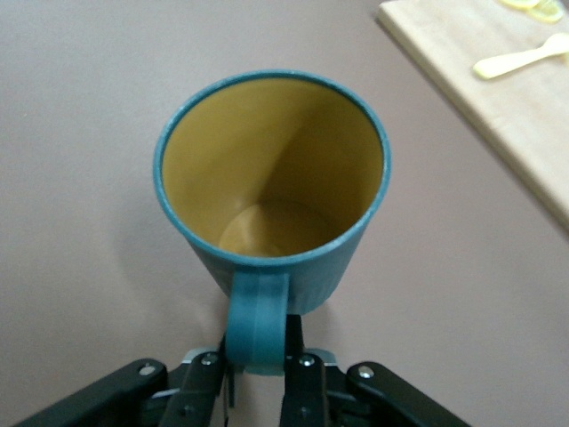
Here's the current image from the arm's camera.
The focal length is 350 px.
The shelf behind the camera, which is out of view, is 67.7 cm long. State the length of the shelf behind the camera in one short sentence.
The shelf is 67.7 cm long.
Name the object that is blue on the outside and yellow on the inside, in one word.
Mug
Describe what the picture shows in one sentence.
A black gripper is at the handle of a blue mug with a yellow interior on a plain grayish surface, with a pale board holding a light yellow utensil and yellow slices in the upper right corner.
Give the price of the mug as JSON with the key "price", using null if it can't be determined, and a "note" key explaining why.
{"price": null, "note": "The price can't be told from the photo."}
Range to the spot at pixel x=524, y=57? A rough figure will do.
36 centimetres
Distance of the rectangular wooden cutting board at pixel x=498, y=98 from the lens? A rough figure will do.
34 centimetres
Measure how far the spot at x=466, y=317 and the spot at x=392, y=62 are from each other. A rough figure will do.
26 centimetres
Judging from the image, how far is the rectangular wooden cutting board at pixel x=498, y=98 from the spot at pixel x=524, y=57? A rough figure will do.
7 centimetres
